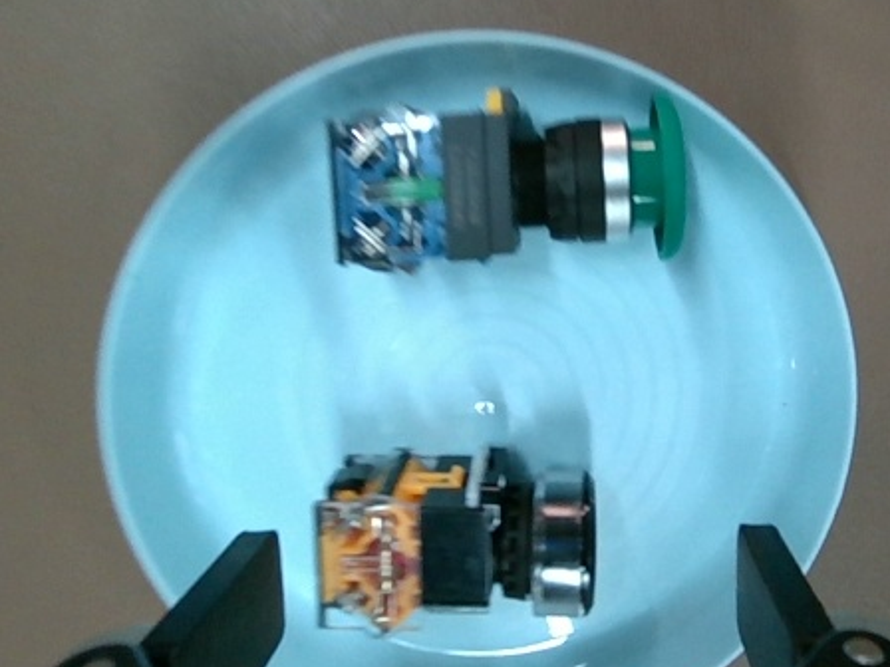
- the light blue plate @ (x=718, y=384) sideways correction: right by 5 cm
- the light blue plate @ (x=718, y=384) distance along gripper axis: 5 cm
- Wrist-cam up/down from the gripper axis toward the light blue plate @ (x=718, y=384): up
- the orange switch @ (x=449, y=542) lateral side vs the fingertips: left
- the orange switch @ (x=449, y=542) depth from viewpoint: 18 cm
